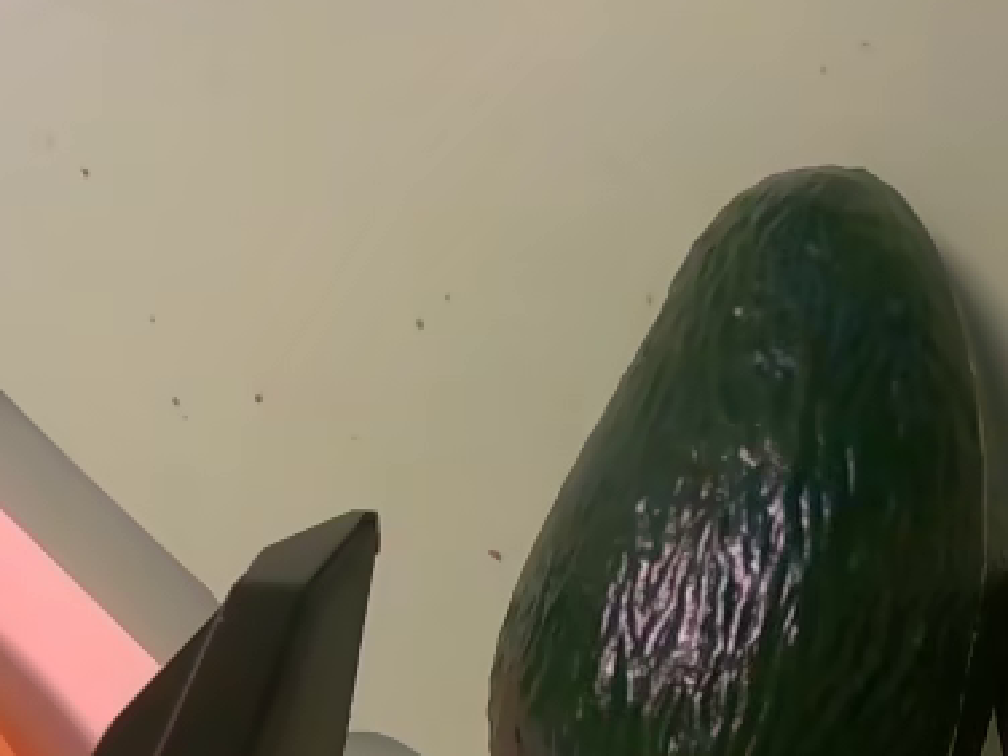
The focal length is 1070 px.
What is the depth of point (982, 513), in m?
0.107
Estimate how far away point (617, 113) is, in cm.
14.9
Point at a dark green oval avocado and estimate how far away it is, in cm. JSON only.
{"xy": [741, 687], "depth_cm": 9.7}
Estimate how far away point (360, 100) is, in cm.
16.6
